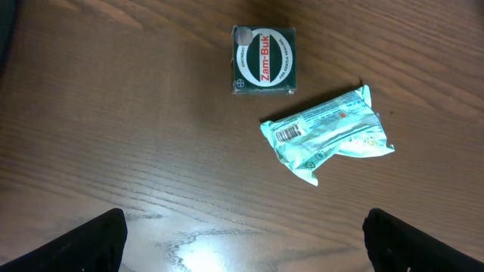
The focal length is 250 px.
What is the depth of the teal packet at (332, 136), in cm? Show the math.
True size ≈ 10.7 cm
Opposite edges: (279, 158), (379, 117)
Size in the image = √((379 - 279)² + (158 - 117)²) = 108 px
Depth = focal length · true size / size in the image = 250 · 10.7 / 108 = 24.8 cm
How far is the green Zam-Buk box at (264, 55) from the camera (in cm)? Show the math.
True size ≈ 6.4 cm
Opposite edges: (264, 27), (264, 94)
Size in the image = 94 - 27 = 67 px
Depth = focal length · true size / size in the image = 250 · 6.4 / 67 = 23.9 cm
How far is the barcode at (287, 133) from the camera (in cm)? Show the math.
True size ≈ 2.3 cm
Opposite edges: (277, 138), (299, 128)
Size in the image = √((299 - 277)² + (138 - 128)²) = 24 px
Depth = focal length · true size / size in the image = 250 · 2.3 / 24 = 24.0 cm
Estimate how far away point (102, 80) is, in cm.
24.1
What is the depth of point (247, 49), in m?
0.24
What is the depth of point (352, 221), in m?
0.28
